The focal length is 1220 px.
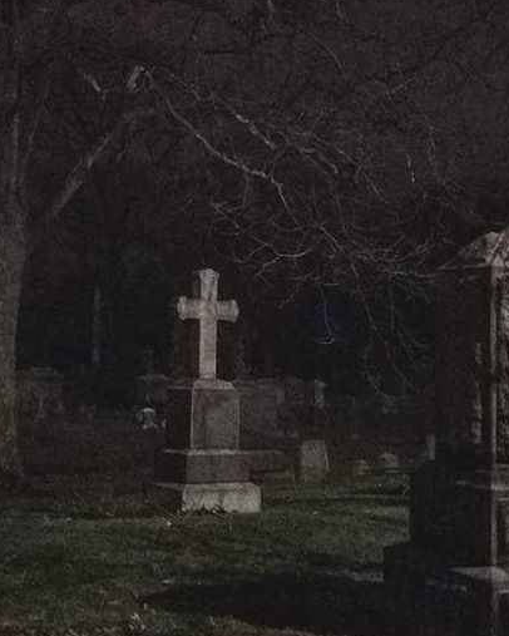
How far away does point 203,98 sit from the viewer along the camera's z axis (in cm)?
1514

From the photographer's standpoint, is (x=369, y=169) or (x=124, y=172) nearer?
(x=369, y=169)

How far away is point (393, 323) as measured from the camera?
49.7 feet

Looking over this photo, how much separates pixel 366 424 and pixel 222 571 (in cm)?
2138

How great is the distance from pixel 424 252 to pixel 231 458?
500cm

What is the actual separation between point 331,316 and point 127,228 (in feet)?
22.3

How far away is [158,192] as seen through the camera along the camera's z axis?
33.6 m

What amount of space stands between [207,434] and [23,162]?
4998 mm

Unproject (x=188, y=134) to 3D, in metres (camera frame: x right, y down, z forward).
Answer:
(-0.85, -2.35, 15.65)

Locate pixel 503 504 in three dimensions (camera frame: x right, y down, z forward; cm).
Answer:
(128, 96, 631)

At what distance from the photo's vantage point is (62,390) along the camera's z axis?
3144cm

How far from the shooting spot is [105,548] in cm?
948

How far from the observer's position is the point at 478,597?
617cm

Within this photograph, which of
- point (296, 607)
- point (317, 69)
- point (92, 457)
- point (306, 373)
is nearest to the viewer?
point (296, 607)

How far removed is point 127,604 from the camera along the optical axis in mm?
7351

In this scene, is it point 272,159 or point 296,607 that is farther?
point 272,159

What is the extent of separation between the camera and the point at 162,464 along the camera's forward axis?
13798 mm

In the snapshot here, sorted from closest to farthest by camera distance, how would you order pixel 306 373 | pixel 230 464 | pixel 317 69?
pixel 230 464
pixel 317 69
pixel 306 373

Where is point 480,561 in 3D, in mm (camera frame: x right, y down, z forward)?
(1157, 1244, 6299)

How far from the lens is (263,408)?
1028 inches

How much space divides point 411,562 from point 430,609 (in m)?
0.30

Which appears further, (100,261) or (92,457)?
(100,261)

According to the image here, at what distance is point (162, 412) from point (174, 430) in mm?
15360
